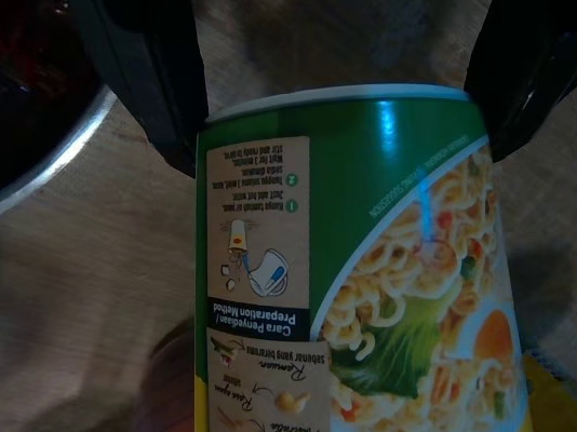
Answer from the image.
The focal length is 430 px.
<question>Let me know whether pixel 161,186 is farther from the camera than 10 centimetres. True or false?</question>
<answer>true</answer>
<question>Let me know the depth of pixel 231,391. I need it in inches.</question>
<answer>Approximately 3.1 inches.</answer>
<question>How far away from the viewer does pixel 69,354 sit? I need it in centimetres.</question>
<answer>It's 26.5 centimetres away.</answer>
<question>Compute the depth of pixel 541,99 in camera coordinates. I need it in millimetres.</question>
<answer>Close to 80 millimetres.</answer>
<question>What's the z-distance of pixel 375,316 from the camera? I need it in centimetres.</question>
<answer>7.1 centimetres or so.</answer>
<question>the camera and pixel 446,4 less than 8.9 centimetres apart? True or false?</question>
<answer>false</answer>
